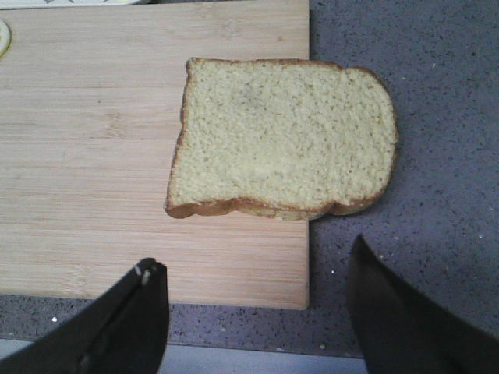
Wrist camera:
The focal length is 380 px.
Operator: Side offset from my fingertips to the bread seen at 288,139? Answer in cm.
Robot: 2.2 cm to the right
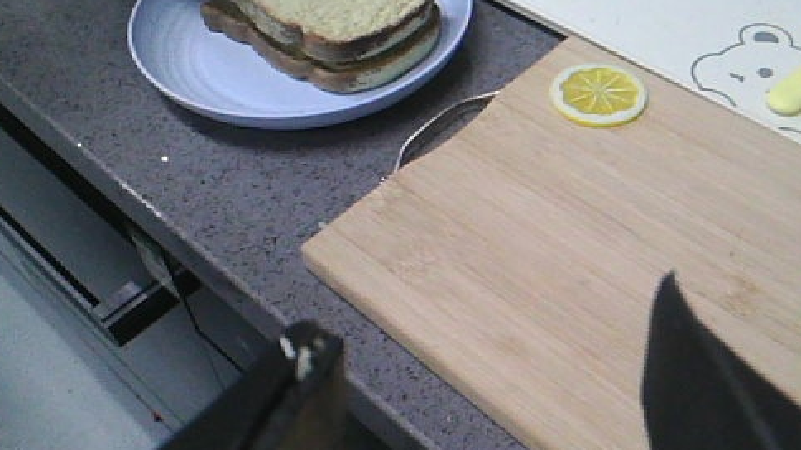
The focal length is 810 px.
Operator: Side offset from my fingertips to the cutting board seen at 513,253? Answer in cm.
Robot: 1.6 cm to the right
